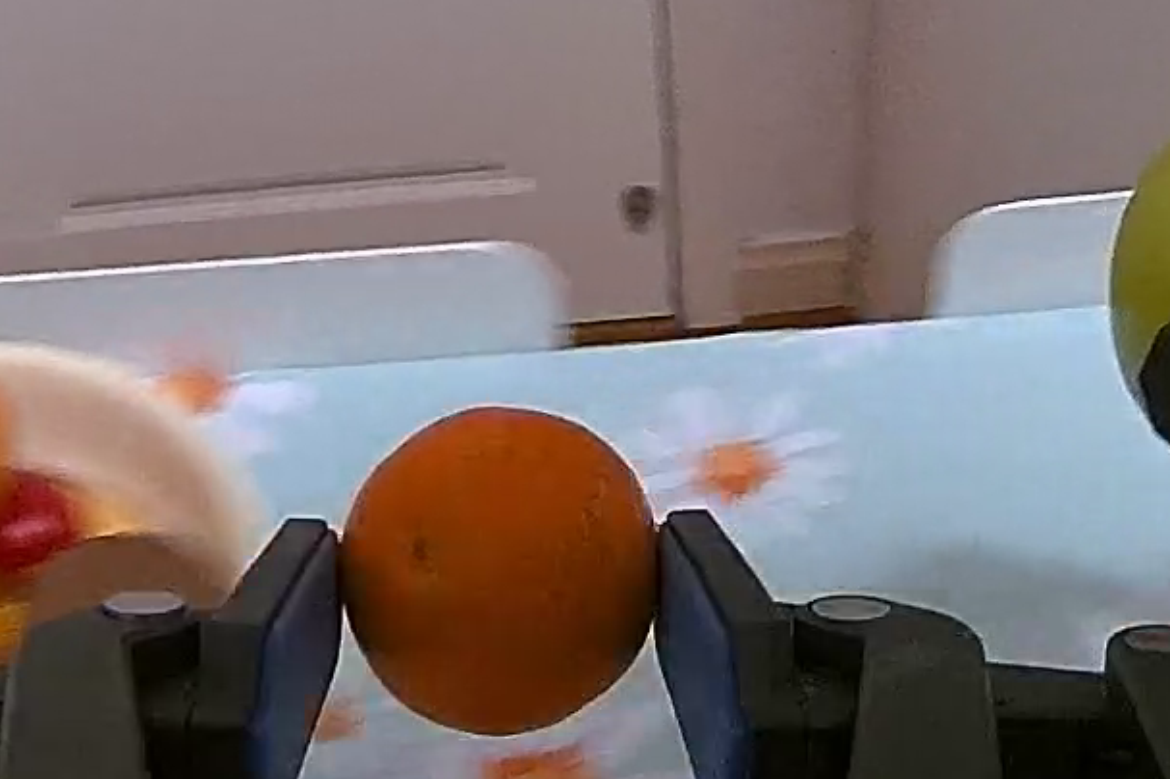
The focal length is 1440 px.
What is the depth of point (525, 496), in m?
0.140
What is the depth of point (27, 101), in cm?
137.5
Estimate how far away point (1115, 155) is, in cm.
71.1
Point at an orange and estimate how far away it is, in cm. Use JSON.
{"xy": [494, 546], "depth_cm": 13.7}
